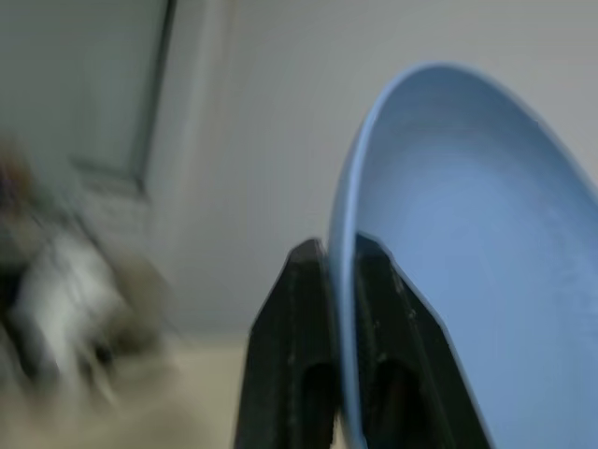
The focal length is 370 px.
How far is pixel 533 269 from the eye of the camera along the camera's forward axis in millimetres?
173

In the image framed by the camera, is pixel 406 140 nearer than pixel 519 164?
Yes

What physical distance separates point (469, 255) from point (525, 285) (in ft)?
0.137

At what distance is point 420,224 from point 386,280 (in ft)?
0.227

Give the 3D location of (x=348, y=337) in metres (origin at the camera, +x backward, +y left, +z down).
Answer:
(-0.068, -0.010, 0.021)

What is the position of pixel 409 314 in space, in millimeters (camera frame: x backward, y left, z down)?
(-64, -20, 16)

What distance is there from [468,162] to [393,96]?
0.067 metres

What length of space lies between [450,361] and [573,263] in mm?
163

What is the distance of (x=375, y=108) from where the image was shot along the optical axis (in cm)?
9.0

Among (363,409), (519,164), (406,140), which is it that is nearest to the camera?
(363,409)

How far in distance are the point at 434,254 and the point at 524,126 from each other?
87 mm

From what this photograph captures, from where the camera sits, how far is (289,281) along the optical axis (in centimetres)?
6.8

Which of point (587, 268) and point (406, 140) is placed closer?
point (406, 140)

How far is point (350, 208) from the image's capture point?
75 millimetres

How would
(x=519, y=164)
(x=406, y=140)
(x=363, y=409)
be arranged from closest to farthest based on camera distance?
(x=363, y=409) < (x=406, y=140) < (x=519, y=164)

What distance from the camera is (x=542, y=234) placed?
0.591 ft

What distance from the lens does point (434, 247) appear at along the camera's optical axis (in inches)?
5.29

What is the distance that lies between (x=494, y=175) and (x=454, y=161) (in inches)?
1.29

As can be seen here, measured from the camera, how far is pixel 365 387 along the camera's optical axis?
61mm

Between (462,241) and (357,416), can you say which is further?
(462,241)

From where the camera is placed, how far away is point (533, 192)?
180 mm

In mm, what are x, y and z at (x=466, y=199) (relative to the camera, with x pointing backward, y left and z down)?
(-153, -72, -10)

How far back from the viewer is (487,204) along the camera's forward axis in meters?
0.163
